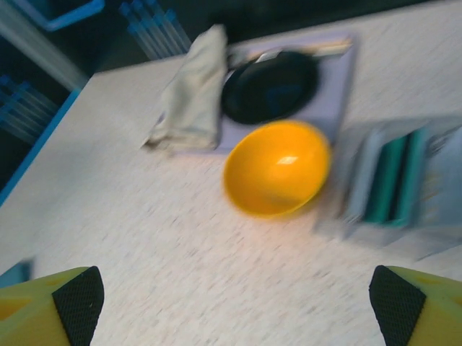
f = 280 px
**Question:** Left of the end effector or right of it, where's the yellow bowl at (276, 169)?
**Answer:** right

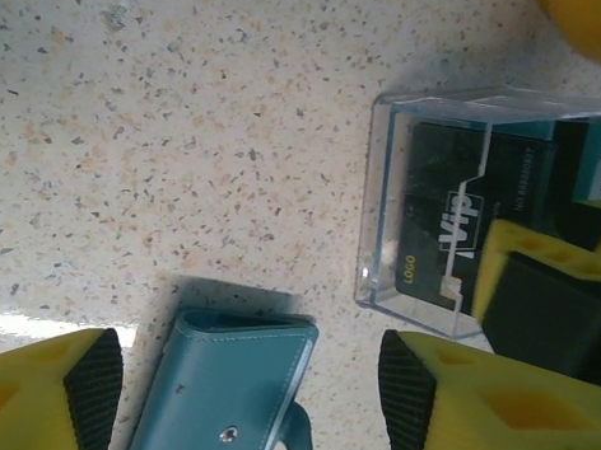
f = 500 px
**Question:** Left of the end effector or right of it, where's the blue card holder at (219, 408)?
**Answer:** left

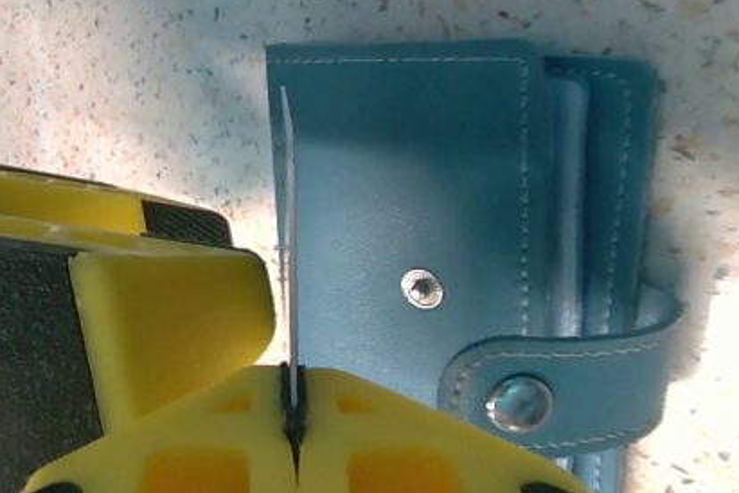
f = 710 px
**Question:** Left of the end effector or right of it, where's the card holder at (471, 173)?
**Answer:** right

